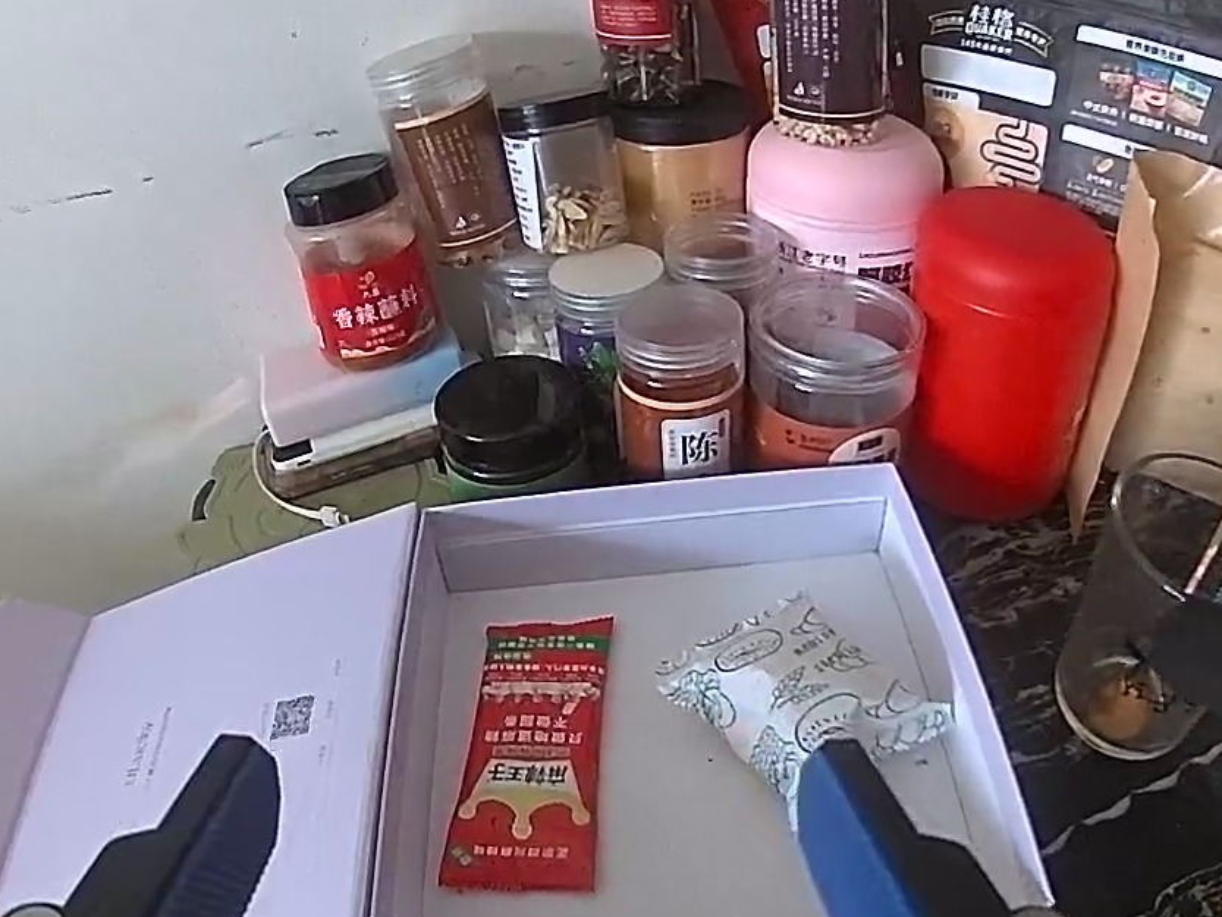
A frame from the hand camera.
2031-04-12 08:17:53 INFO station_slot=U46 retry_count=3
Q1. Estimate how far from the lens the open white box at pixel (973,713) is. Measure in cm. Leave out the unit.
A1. 31.1

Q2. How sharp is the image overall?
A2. Slightly soft and grainy

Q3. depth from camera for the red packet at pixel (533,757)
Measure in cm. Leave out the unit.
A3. 36.6

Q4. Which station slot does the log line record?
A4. The log line records station slot U46.

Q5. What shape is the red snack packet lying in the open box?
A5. A long rectangle

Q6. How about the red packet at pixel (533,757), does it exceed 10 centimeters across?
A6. nope

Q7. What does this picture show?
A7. A gripper reaches over an open pale box holding two small packets, with a cluster of jars and containers behind it on a dark marbled surface.

